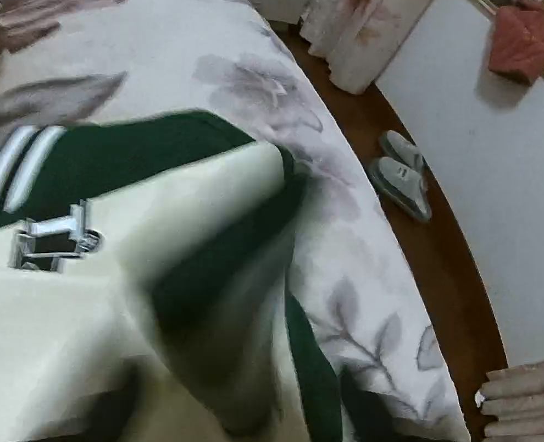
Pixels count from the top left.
Along the optical axis, what's the offset from point (x=371, y=254) to the bed at (x=136, y=42)? Report lengths in metres. Format: JSON
Answer: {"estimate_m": 0.048}
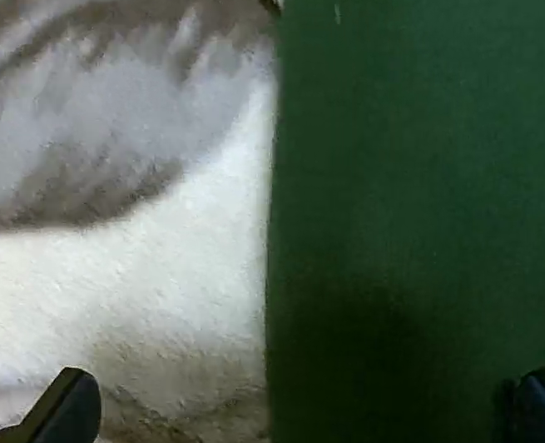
Along the optical axis, what's the offset from point (x=415, y=413) to point (x=144, y=77)? Report lengths in metres. Format: JSON
Answer: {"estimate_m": 0.083}
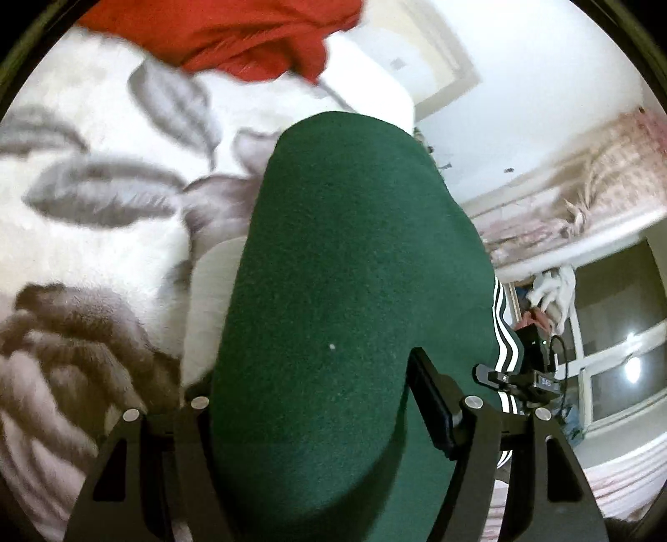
Along the optical axis, what's the offset from point (x=265, y=403) to point (x=511, y=200)? Report lengths in metres. Format: JSON
Answer: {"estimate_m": 1.128}
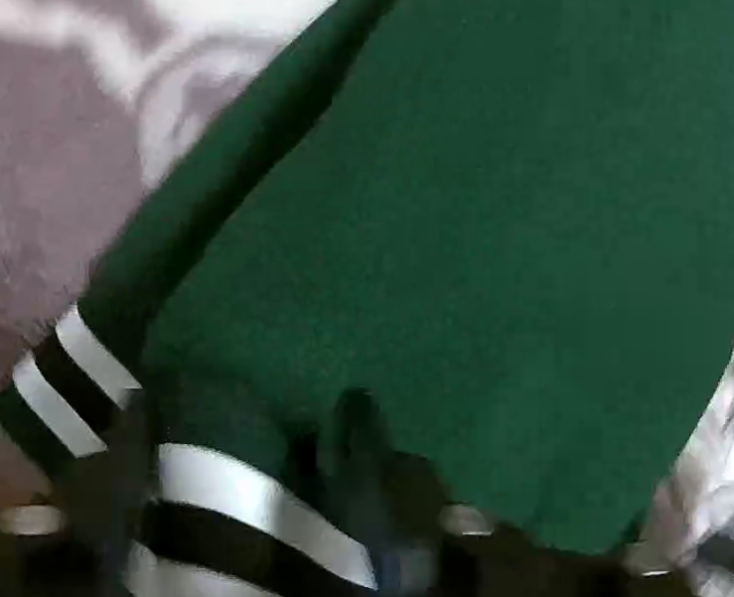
Along the optical axis, what's the offset from point (x=537, y=39) to point (x=701, y=483)? Report lengths in metres. Format: JSON
Answer: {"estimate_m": 0.162}
